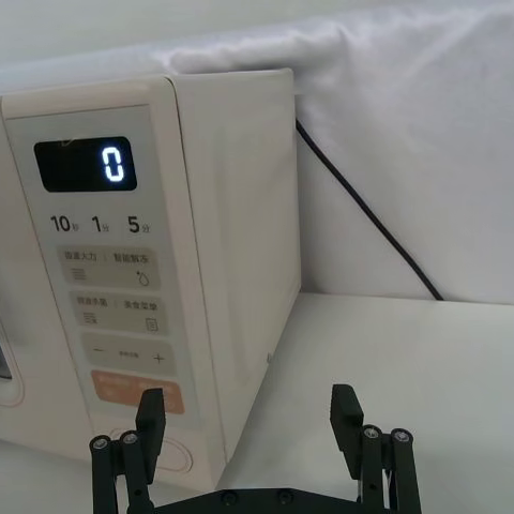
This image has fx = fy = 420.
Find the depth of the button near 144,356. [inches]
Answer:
About 9.0 inches
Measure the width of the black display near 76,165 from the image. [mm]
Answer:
About 23 millimeters
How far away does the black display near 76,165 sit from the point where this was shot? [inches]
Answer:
About 7.6 inches
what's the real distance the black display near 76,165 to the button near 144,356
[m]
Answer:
About 0.104 meters
